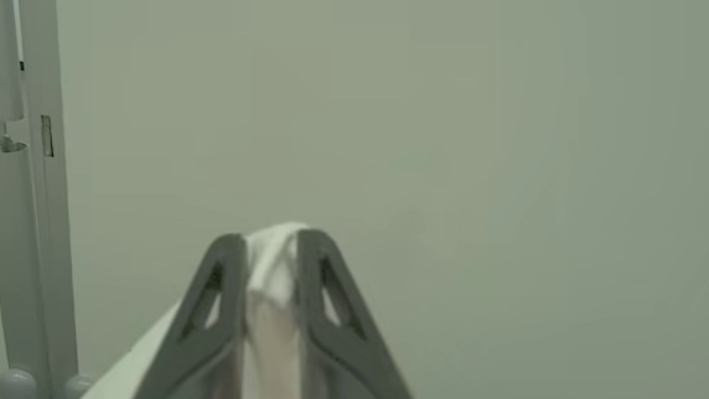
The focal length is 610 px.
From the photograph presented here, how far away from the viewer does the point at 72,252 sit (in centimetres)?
51.7

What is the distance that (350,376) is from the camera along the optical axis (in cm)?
7.3

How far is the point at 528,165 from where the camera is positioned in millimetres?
498

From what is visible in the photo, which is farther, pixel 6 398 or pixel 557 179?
pixel 6 398

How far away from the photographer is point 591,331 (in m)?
0.56

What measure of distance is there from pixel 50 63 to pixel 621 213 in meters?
0.46

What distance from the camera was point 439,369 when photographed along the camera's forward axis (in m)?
0.57

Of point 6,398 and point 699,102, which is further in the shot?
point 6,398

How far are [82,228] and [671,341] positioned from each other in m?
0.52

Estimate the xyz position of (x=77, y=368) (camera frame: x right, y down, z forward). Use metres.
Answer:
(-0.272, 0.168, 0.569)

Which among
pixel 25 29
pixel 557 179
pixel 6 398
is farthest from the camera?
pixel 6 398

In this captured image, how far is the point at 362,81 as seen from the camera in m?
0.47

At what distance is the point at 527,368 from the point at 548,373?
0.063 feet

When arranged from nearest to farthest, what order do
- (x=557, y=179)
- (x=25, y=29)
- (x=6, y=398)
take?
(x=25, y=29), (x=557, y=179), (x=6, y=398)

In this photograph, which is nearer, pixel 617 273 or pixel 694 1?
pixel 694 1

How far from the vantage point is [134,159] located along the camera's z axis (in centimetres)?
48.4

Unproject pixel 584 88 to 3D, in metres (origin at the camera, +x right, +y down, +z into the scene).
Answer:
(0.163, -0.080, 0.474)

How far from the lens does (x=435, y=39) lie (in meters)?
0.46

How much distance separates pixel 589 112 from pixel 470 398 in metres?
0.28

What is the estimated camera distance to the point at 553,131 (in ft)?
1.60

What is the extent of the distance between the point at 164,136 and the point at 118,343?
21.9 centimetres

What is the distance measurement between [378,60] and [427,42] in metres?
0.04

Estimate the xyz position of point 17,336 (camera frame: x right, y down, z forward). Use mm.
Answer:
(-327, 135, 553)
